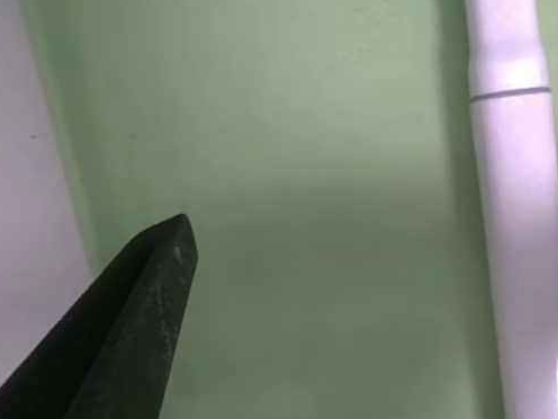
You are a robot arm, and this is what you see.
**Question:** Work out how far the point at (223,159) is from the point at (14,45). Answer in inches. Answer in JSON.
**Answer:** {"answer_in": 2}

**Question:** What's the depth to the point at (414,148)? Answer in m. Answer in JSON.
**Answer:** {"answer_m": 0.16}

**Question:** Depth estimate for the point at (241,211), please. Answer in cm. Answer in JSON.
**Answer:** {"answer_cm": 16}

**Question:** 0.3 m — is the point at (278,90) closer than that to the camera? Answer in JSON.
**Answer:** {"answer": true}

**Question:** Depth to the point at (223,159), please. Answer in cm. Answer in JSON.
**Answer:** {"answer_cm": 16}

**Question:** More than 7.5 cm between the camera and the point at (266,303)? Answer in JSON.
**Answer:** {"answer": true}

